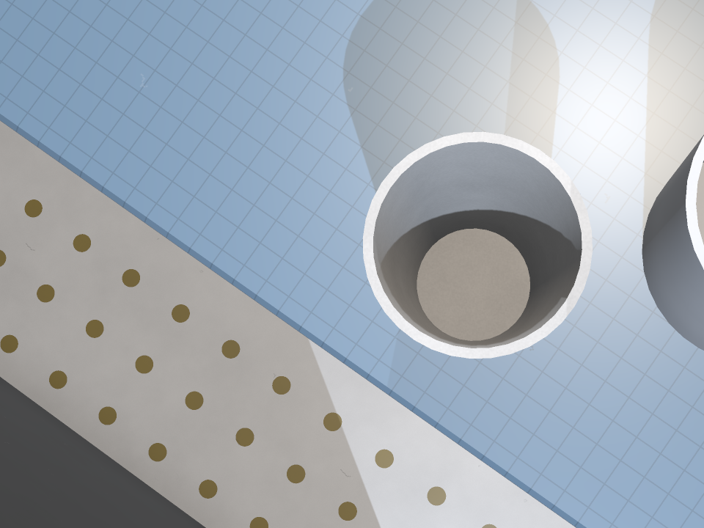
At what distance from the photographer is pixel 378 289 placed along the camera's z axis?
44.2cm

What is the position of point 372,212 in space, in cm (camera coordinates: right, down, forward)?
(0.6, -1.5, 44.5)

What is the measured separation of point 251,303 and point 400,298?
82.6cm

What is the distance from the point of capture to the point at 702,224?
0.543 meters

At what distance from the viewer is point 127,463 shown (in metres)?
1.290

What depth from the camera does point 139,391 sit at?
51.07 inches

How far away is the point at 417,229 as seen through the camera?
511 millimetres

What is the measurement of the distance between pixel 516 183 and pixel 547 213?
0.044 feet

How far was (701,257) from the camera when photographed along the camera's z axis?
440 millimetres

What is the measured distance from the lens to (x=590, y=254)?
43.9 cm

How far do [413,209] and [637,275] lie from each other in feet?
0.340

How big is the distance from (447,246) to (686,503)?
123 millimetres

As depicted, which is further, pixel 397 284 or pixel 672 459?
pixel 672 459

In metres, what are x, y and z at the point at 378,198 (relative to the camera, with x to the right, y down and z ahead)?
(0.008, -0.019, 0.445)

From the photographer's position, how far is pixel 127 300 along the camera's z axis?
4.290ft

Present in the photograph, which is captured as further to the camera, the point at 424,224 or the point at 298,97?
the point at 298,97

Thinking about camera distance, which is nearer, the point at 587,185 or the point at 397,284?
the point at 397,284
